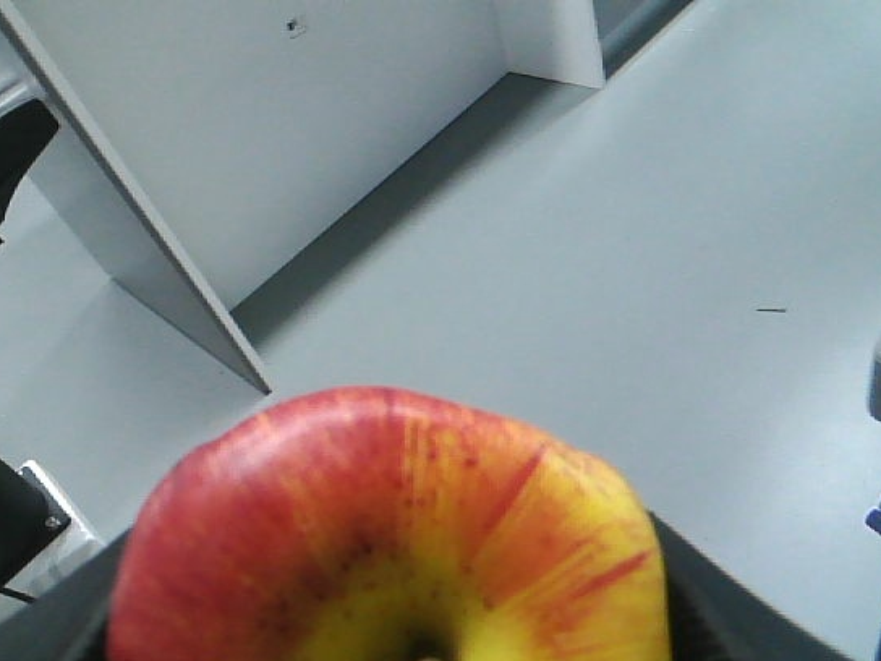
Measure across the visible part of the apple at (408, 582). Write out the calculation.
Physical size ≈ 6.0 cm
Edge pixels: (117, 582), (663, 582)
Size in the image = 663 - 117 = 546 px
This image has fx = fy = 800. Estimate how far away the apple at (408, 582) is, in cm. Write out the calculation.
Depth = focal length * physical size / size in the image = 800 * 6.0 / 546 = 8.8 cm
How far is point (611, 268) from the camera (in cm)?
166.4
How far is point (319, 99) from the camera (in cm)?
194.1
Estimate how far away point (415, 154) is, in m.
2.164
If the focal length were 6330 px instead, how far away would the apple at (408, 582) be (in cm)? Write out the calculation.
Depth = focal length * physical size / size in the image = 6330 * 6.0 / 546 = 69.6 cm
